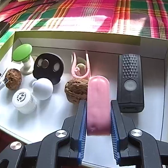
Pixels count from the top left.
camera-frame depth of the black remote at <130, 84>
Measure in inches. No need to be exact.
6
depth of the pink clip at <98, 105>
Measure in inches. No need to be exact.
4
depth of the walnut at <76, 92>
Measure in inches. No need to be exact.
6
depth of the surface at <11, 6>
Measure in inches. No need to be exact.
16
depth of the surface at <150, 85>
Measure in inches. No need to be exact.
6
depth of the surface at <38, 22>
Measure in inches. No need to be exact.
11
